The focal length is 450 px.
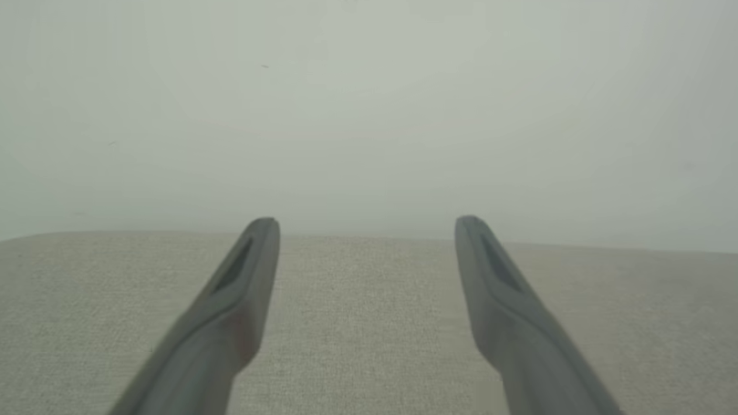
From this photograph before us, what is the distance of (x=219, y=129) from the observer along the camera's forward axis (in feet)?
2.059

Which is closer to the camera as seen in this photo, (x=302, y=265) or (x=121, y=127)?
(x=302, y=265)

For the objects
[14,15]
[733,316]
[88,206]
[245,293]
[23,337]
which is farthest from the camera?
[88,206]

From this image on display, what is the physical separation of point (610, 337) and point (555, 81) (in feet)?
1.244

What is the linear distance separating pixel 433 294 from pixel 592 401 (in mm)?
364

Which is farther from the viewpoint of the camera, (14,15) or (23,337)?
(14,15)

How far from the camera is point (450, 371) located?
0.332 metres

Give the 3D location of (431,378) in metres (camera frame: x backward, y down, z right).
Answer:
(-0.325, 0.123, 0.045)

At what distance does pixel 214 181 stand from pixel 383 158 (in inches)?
9.74

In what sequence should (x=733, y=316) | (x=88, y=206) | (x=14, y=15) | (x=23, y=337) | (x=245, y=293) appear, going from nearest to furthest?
(x=245, y=293), (x=23, y=337), (x=733, y=316), (x=14, y=15), (x=88, y=206)

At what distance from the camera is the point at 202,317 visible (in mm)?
77

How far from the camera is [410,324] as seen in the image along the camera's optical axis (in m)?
0.378

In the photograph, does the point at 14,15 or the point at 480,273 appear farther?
the point at 14,15

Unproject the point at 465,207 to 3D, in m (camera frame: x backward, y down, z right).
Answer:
(-0.683, -0.002, 0.147)

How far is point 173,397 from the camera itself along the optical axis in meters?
0.065

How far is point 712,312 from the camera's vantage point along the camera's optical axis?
1.382ft

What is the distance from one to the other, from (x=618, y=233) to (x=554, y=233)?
0.111 m

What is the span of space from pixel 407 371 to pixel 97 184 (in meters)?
0.555

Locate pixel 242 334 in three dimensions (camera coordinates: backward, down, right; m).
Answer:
(-0.081, 0.022, -0.022)

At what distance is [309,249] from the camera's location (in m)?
0.493

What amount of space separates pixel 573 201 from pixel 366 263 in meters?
0.405

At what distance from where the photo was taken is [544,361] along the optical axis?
0.222 feet

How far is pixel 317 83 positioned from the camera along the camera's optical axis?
23.80 inches
